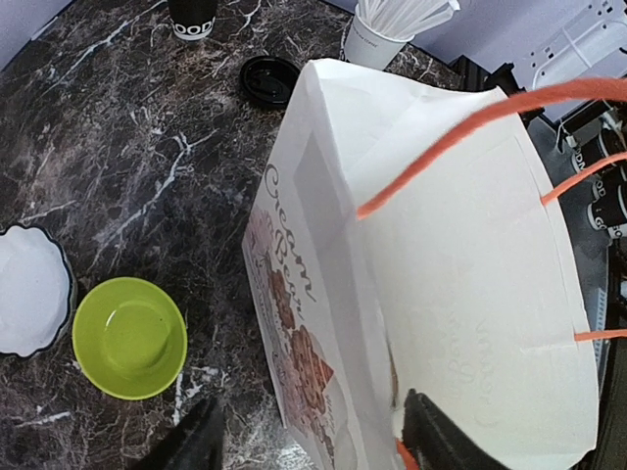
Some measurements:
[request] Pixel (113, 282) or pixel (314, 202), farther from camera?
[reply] Pixel (113, 282) is the farther one.
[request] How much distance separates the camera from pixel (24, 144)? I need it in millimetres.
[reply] Looks like 324 mm.
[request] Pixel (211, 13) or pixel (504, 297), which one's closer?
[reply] Pretty sure it's pixel (504, 297).
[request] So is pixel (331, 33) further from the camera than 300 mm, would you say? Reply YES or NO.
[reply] YES
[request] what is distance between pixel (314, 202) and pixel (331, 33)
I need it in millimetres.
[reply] Best guess: 491 mm.
